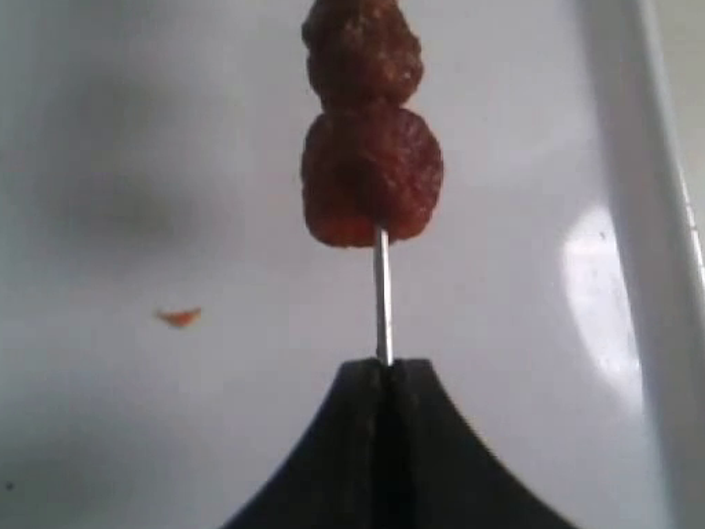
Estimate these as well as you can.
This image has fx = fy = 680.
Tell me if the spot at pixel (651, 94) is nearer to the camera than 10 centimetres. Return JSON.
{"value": false}
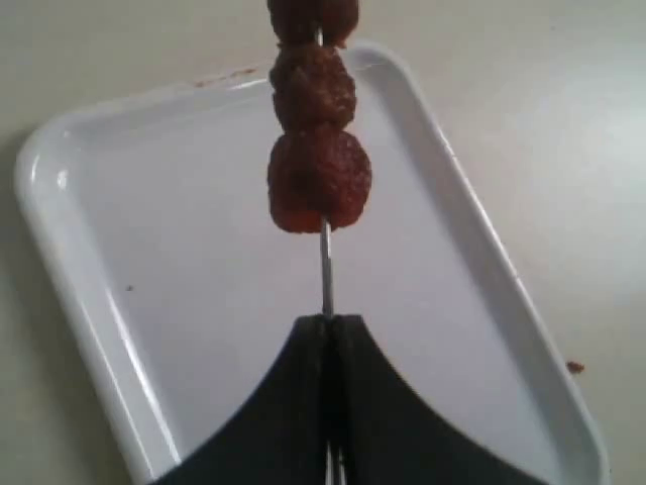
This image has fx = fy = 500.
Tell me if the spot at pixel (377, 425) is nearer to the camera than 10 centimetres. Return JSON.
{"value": true}
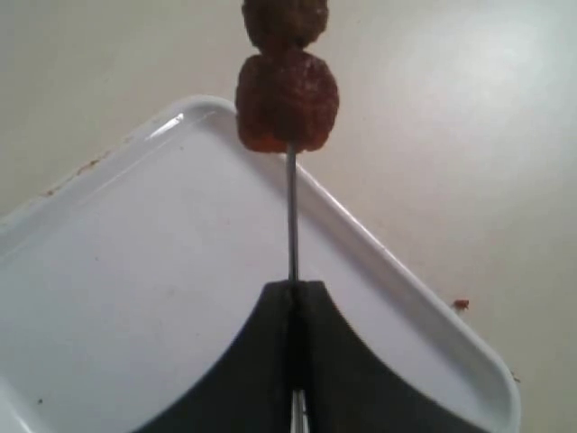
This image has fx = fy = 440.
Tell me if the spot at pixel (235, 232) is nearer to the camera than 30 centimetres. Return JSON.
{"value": true}
